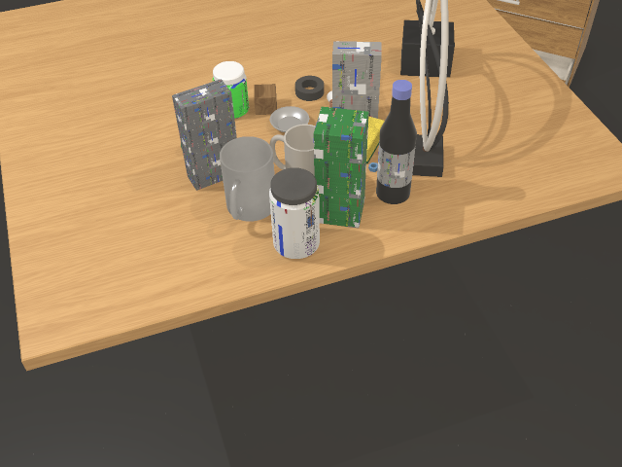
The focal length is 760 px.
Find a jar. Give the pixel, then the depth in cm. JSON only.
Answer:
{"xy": [294, 213], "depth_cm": 114.9}

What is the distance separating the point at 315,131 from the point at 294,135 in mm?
157

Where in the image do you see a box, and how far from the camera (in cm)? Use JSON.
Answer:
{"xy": [204, 129], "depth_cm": 126.2}

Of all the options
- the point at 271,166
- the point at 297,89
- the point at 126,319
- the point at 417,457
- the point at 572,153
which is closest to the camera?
the point at 126,319

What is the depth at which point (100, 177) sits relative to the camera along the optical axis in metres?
1.37

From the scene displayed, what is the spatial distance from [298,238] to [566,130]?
59.4 cm

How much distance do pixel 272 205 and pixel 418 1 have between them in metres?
0.52

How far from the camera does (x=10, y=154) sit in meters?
1.42

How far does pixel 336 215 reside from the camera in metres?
1.26

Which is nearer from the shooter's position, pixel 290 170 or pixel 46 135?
pixel 290 170

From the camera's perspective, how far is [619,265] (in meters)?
2.19

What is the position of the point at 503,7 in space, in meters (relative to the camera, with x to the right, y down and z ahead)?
(0.668, -0.782, 2.621)

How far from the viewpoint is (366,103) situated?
4.648ft

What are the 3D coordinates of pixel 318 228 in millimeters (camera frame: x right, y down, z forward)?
(12, -9, 1213)

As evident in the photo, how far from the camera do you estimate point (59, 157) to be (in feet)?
4.64

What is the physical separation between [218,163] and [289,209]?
24.2cm

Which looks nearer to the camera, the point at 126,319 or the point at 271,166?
the point at 126,319

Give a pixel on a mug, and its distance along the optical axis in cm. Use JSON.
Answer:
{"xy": [247, 184], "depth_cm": 122.9}

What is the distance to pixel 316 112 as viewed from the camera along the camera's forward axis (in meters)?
1.49

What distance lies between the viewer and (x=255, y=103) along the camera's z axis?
146.3cm
